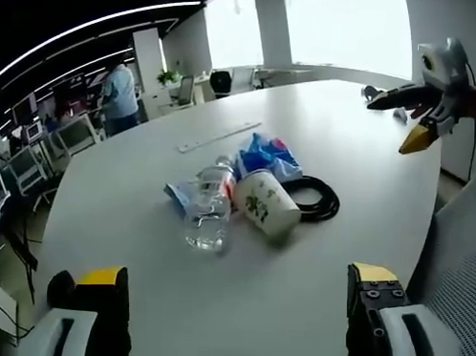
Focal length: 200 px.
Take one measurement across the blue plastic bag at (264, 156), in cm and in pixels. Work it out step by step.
Real span: about 11.9 cm
Opposite edges: (237, 156), (295, 158)
Apparent span = sqrt((295 - 237)^2 + (158 - 156)^2) = 58 px
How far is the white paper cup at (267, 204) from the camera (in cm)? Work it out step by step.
Real span: about 9.5 cm
Opposite edges: (243, 178), (290, 229)
Apparent span = sqrt((290 - 243)^2 + (229 - 178)^2) = 69 px
Depth = focal length * real span / apparent span = 200 * 9.5 / 69 = 27.5 cm
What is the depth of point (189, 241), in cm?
28.0
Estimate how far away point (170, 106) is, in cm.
285.6
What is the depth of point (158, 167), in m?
0.503
